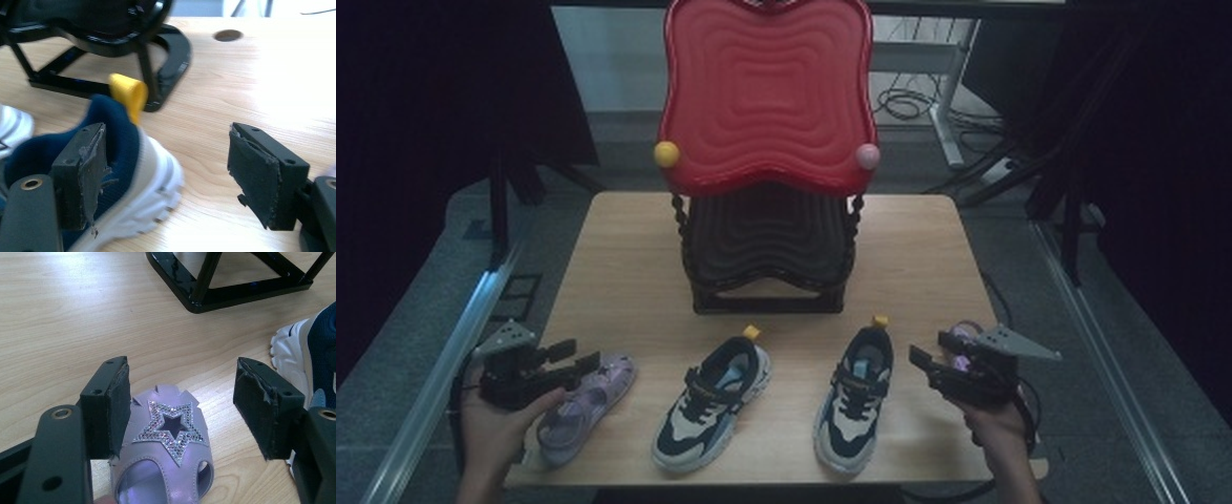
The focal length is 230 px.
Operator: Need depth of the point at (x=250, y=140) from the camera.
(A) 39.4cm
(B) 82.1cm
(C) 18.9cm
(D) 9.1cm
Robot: (D) 9.1cm
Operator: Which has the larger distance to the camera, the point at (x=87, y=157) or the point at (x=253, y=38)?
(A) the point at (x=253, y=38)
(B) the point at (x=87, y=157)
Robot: (A) the point at (x=253, y=38)
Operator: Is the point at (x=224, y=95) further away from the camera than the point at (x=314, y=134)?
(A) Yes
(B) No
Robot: (A) Yes
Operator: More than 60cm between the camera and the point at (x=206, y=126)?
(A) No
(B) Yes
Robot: (A) No
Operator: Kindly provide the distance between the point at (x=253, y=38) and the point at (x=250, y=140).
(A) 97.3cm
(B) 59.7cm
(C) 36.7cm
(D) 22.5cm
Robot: (C) 36.7cm
